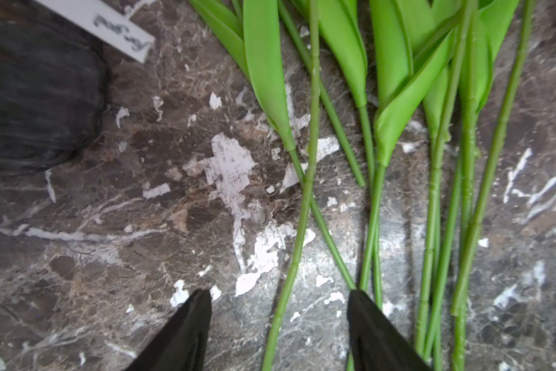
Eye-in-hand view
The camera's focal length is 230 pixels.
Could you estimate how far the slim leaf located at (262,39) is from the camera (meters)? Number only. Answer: 0.128
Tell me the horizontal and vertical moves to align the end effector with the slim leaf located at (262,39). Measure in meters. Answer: 0.009 left / 0.090 up
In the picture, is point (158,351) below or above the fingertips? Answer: below
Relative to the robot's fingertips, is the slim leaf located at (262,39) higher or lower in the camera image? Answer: higher
